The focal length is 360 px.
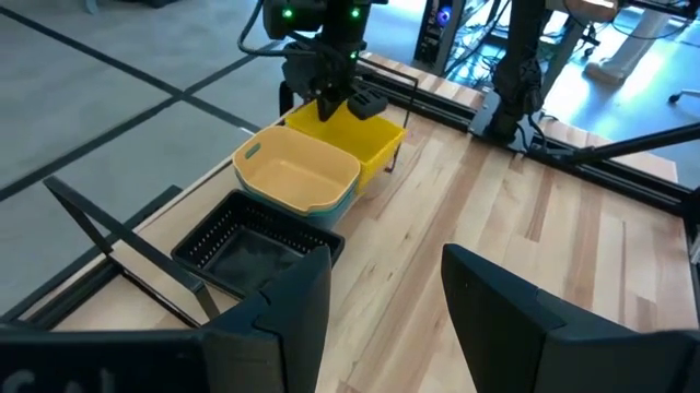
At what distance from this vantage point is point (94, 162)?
1.757 metres

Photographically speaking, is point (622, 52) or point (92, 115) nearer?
point (92, 115)

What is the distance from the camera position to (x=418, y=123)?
0.778 metres

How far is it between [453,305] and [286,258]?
389 mm

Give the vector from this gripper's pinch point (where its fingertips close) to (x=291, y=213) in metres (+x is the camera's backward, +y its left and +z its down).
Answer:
(-0.322, 0.086, -0.003)

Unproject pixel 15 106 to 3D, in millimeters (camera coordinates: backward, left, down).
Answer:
(-1978, 1903, -529)

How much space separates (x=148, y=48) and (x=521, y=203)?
9.325 ft

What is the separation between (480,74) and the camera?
263.7cm

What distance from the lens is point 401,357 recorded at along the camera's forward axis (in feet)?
1.429

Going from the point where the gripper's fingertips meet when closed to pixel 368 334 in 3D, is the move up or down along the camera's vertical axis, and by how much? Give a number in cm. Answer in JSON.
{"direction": "down", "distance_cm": 15.2}

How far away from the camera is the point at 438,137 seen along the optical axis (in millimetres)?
750

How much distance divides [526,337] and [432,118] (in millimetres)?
771

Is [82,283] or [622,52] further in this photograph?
[622,52]

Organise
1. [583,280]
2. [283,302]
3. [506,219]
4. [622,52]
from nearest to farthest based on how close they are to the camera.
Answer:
1. [283,302]
2. [583,280]
3. [506,219]
4. [622,52]

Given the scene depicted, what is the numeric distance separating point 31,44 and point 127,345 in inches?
134.66

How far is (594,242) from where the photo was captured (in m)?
0.597

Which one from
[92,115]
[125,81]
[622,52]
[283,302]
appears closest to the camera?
[283,302]

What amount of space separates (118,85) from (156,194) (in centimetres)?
105.0

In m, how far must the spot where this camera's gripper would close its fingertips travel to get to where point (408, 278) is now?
0.418

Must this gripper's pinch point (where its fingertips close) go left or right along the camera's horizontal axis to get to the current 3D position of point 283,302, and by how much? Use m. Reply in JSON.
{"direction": "left", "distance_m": 0.024}

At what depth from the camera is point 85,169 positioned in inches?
67.63

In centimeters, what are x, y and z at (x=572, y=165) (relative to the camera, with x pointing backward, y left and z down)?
(-71.1, -44.3, -7.0)

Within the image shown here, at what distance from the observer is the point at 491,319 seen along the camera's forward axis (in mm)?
75

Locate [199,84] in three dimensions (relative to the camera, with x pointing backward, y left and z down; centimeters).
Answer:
(-230.7, 100.7, -75.8)

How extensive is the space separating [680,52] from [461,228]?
182.01 inches

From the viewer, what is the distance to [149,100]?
6.991ft

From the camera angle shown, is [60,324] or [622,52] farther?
[622,52]
